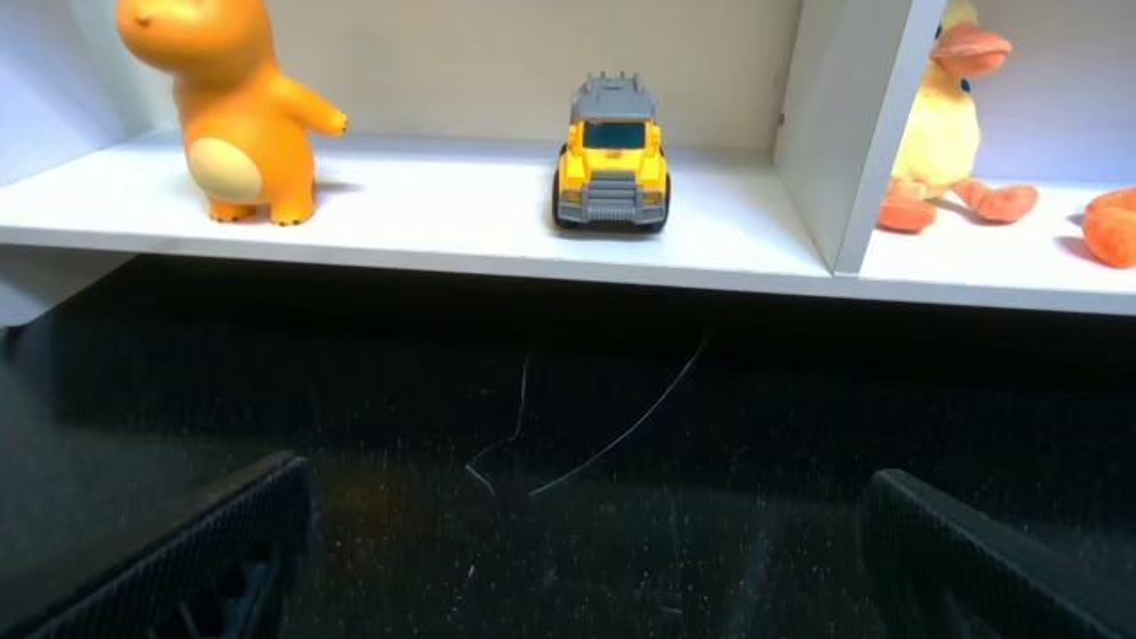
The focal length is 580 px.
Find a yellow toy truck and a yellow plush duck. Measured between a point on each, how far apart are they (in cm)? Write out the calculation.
Yellow toy truck: at (613, 176), depth ≈ 29.0 cm
Yellow plush duck: at (932, 167), depth ≈ 32.6 cm
Gap across the image ≈ 18.7 cm
Depth gap = 32.6 − 29.0 = 3.6 cm
Distance = √(gap across the image² + depth gap²) = √(18.7² + 3.6²) = 19.0 cm
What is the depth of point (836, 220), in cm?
28.4
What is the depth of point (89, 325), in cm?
41.1
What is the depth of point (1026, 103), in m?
0.37
